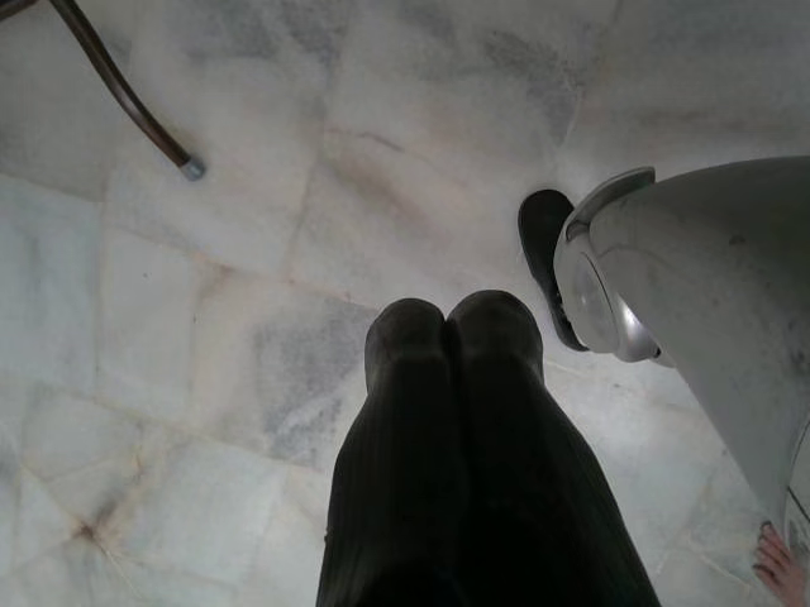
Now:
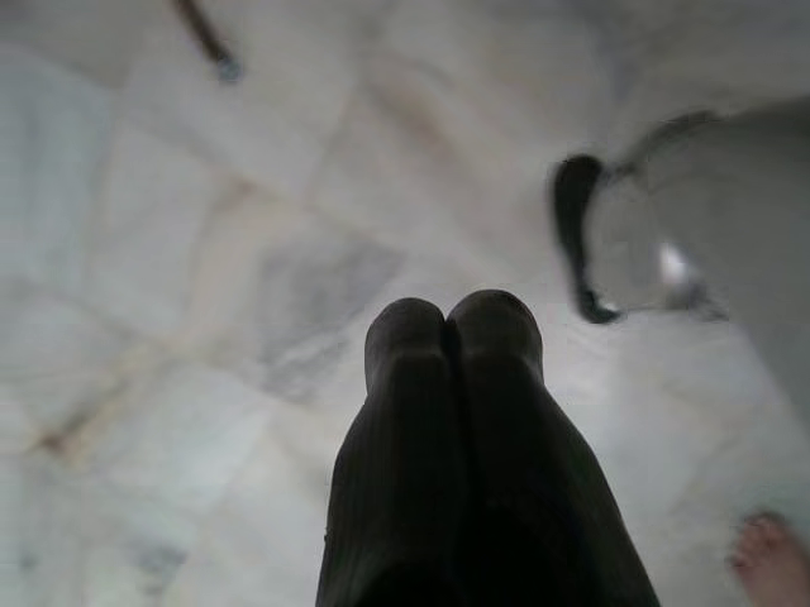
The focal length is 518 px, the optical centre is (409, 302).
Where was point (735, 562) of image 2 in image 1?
[763, 568]
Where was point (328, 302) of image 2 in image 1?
[318, 367]
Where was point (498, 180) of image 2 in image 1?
[457, 229]
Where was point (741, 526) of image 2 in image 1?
[759, 532]
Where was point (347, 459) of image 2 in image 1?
on the gripper
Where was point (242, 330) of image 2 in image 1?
[243, 404]
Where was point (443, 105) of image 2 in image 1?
[395, 168]
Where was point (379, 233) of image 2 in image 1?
[355, 295]
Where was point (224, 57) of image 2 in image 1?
[189, 158]
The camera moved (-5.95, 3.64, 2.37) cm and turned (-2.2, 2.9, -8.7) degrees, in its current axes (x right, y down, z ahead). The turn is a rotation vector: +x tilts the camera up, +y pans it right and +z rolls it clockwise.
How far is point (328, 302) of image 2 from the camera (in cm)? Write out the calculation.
Same point in image 1: (318, 367)
Lens distortion: small
Corrected for the turn = (318, 367) rotated by (2.2, -2.9, 8.7) degrees = (284, 331)
Shift in x = 284 − 328 = -44 px
Pixels from centre = 284 − 409 = -125 px
Depth = (focal length × move right − pixels from centre × move ahead) / shift = (518 × (-5.95) − (-125) × 2.37) / (-44) = (-3082.1 − (-296.25)) / (-44) = -2785.85 / (-44) = 63.3 cm
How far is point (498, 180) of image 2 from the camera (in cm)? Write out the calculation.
Same point in image 1: (457, 229)
Lens distortion: small
Corrected for the turn = (457, 229) rotated by (2.2, -2.9, 8.7) degrees = (443, 215)
Shift in x = 443 − 498 = -55 px
Pixels from centre = 443 − 409 = 34 px
Depth = (focal length × move right − pixels from centre × move ahead) / shift = (518 × (-5.95) − 34 × 2.37) / (-55) = (-3082.1 − 80.58) / (-55) = -3162.68 / (-55) = 57.5 cm
